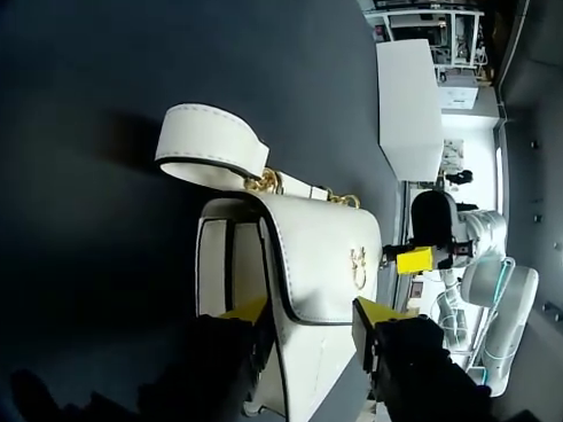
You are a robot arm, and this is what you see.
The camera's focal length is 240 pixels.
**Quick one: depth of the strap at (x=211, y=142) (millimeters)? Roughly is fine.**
86 mm.

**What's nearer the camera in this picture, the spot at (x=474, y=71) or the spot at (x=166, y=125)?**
The spot at (x=166, y=125).

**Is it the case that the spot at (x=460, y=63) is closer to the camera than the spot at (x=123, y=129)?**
Nope.

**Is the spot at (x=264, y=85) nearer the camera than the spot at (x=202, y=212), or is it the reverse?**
The spot at (x=202, y=212).

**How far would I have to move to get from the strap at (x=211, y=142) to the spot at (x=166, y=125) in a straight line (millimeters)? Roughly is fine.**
22 mm.

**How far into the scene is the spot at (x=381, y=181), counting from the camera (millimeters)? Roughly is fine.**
534 mm.

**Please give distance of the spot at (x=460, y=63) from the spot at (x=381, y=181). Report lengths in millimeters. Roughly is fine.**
3968 mm.

